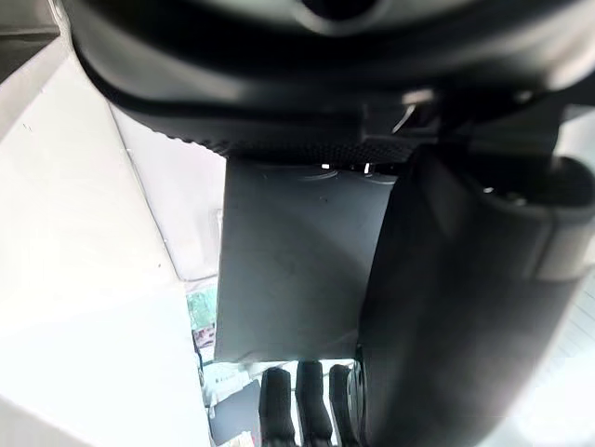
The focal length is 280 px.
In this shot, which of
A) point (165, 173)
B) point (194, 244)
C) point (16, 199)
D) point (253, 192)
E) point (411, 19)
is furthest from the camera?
point (194, 244)

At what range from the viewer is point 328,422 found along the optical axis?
0.454 feet

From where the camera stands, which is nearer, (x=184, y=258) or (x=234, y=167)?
(x=234, y=167)

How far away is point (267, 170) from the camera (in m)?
0.08

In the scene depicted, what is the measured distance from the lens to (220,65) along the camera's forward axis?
4.3 cm

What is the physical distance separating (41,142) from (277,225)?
0.32 metres

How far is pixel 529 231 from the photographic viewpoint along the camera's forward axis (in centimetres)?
4.2

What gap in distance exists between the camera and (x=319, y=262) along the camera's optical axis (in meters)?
0.09

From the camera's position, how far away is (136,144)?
0.59 metres

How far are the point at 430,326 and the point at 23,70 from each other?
1.256ft

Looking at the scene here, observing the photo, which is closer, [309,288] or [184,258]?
[309,288]

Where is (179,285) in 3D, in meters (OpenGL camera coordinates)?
(-0.421, -0.152, -0.896)

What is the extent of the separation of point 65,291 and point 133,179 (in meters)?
0.47

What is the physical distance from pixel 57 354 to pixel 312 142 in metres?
0.25

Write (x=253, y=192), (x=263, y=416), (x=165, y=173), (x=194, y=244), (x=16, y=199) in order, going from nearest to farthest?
(x=253, y=192)
(x=263, y=416)
(x=16, y=199)
(x=165, y=173)
(x=194, y=244)

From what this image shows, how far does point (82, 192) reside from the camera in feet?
1.12

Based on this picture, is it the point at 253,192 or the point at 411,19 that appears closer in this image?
the point at 411,19

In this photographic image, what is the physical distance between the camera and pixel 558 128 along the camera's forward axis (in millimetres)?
45

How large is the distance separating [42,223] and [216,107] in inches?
10.68

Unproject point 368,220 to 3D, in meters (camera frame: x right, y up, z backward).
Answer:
(0.018, 0.006, -0.087)

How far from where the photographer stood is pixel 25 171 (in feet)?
0.72

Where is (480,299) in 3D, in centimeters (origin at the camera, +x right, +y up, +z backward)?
(2.9, -1.0, -4.8)
